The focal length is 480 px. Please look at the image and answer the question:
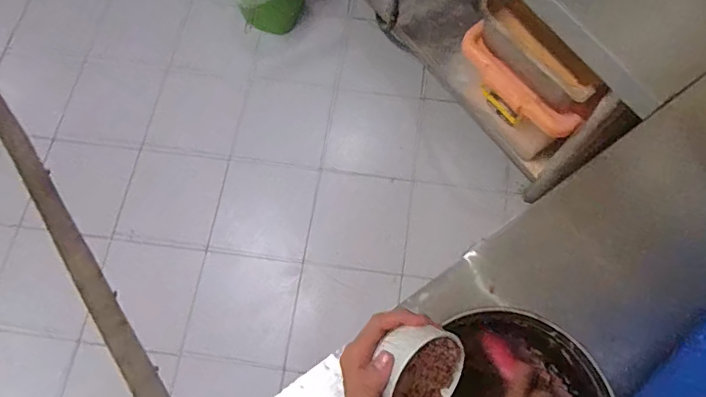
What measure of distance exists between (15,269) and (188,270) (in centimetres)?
56.4

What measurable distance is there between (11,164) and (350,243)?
4.051 ft

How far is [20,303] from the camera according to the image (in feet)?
4.942

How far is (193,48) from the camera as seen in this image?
174.8 centimetres

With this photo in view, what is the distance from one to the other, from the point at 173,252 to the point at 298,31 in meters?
0.912

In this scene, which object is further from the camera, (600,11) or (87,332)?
(87,332)

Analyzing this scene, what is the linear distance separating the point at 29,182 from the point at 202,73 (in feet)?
2.303

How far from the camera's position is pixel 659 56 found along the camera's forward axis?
1.003 metres

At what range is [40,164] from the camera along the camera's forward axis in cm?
170.8

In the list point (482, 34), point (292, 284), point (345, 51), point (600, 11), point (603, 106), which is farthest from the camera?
point (345, 51)

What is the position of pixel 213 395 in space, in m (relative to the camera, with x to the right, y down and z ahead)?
(-0.400, 0.563, 1.432)

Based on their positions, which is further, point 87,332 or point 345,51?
point 345,51

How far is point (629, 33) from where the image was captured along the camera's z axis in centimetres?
101.2

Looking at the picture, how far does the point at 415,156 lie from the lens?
1.572 meters

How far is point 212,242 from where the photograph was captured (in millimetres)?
1499

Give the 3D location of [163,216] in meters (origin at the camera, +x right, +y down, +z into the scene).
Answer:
(-0.585, 0.052, 1.511)

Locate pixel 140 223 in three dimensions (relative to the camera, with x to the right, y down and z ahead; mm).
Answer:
(-648, 73, 1496)

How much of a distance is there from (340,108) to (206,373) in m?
0.951

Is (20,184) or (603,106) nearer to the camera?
(603,106)

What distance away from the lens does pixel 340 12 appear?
1770 mm

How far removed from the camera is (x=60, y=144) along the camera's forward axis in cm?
170.9

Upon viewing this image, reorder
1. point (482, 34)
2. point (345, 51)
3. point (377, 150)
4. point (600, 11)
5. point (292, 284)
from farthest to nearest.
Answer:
1. point (345, 51)
2. point (377, 150)
3. point (292, 284)
4. point (482, 34)
5. point (600, 11)

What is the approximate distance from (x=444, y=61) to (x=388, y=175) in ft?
1.487
